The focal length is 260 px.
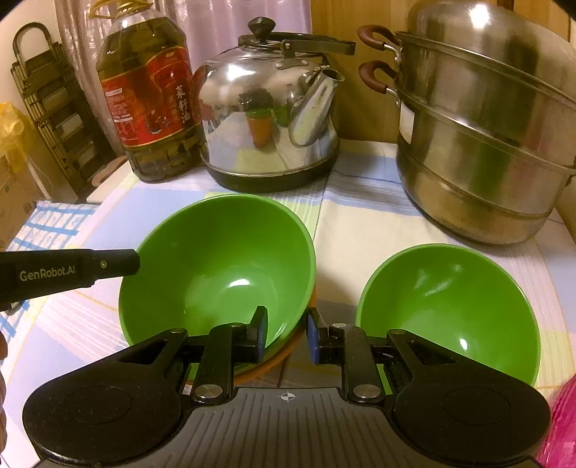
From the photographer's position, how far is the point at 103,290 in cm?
29.1

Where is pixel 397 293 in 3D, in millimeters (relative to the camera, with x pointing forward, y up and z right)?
(204, -37, 91)

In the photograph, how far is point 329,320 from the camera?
24.9 cm

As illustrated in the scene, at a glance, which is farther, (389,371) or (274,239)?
(274,239)

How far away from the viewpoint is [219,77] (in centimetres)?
30.2

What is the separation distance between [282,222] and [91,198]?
4.326 feet

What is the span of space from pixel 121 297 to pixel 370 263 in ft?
0.80

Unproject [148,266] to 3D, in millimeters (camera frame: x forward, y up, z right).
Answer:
(187, -14, -104)

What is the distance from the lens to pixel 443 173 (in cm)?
25.5

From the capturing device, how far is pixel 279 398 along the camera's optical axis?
0.181 feet

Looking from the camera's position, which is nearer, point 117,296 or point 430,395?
point 430,395

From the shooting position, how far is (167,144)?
1.296 feet

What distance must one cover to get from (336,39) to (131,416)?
451mm

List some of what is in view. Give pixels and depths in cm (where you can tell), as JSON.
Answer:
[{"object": "oil bottle", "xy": [147, 97], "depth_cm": 32.5}, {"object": "shiny steel kettle", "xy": [266, 112], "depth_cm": 30.8}, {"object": "stacked steel steamer pot", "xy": [486, 119], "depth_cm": 17.9}, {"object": "table", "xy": [360, 223], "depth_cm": 33.0}, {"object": "bigger green bowl", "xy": [219, 267], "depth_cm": 22.1}, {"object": "orange dish", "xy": [277, 356]}]

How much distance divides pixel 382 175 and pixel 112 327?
0.43 m

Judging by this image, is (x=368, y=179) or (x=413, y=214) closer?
(x=413, y=214)

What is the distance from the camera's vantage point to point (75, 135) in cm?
149.0

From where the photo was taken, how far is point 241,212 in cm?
20.6
